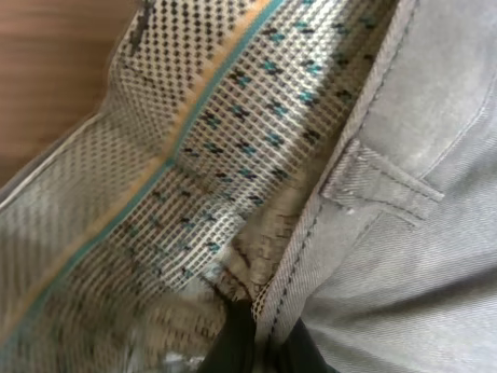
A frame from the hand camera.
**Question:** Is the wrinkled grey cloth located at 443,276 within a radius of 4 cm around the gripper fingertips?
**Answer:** no

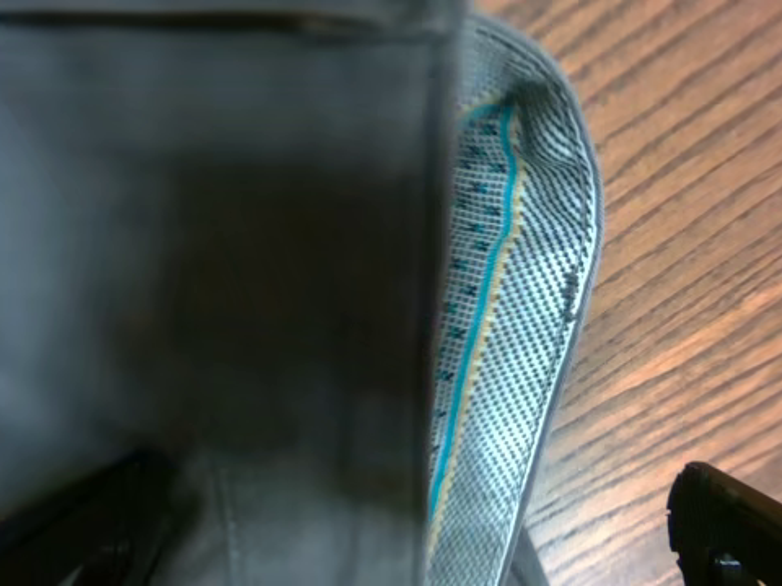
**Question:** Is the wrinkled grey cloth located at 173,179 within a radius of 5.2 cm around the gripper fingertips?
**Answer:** no

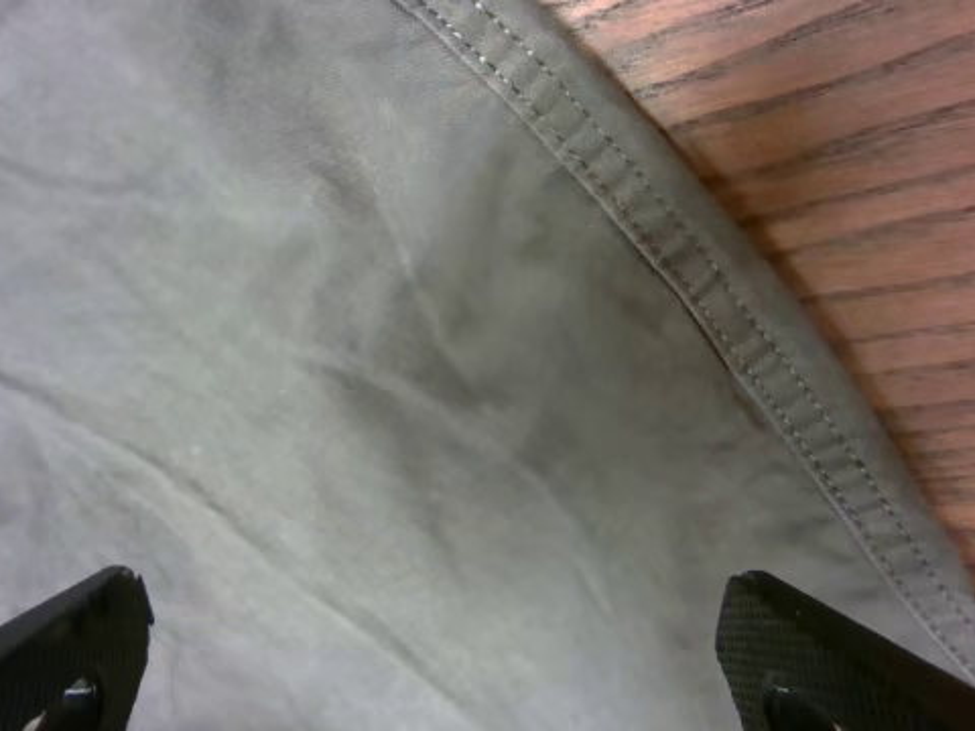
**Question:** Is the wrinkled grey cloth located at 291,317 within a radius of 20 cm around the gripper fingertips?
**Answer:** yes

